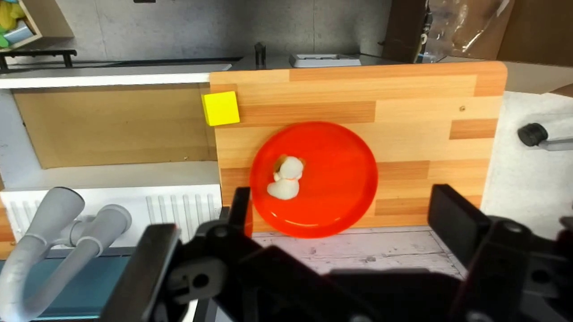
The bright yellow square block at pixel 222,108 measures 4.3 cm across.
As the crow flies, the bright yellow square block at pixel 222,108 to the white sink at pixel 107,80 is 17.1 cm.
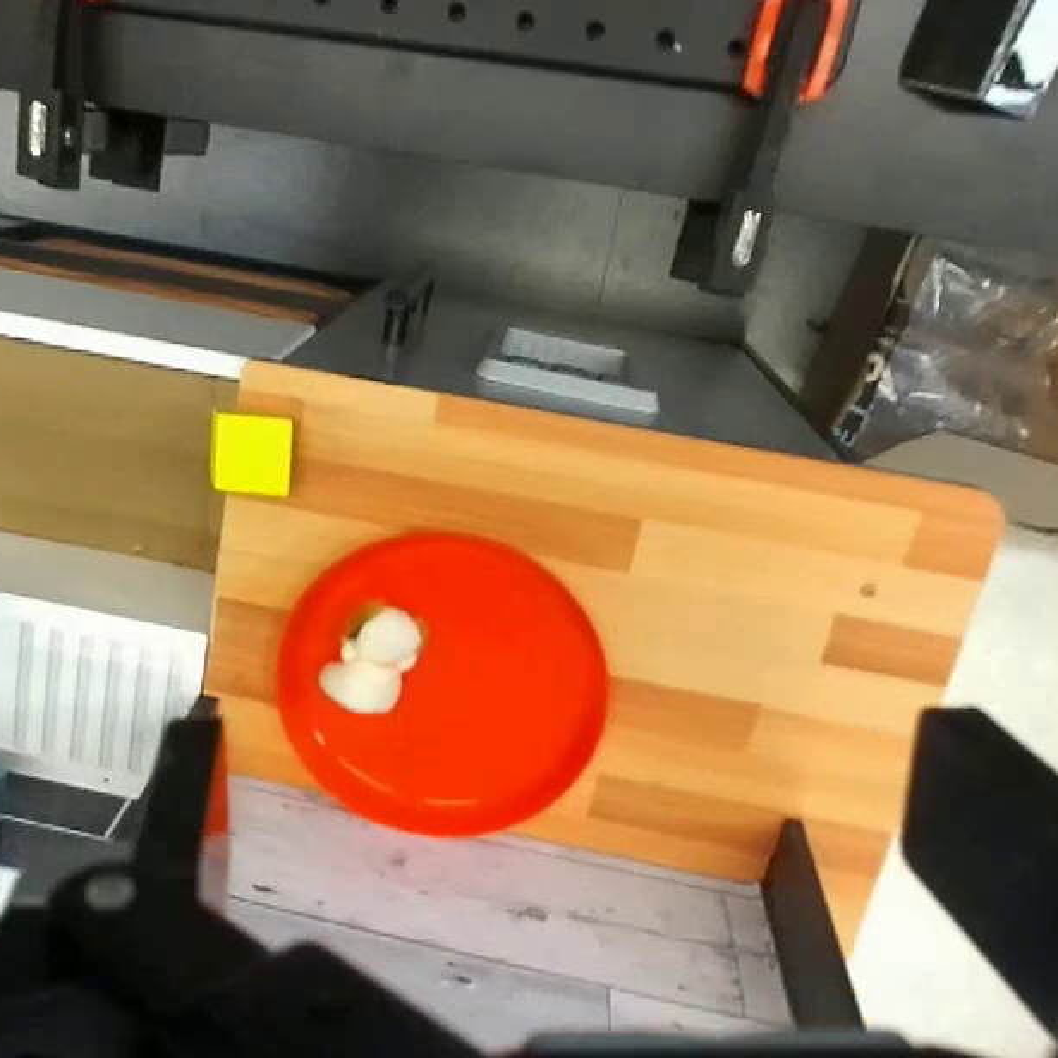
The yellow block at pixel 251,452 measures 4.4 cm across.
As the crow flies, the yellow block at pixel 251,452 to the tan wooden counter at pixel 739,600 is 26.9 cm.
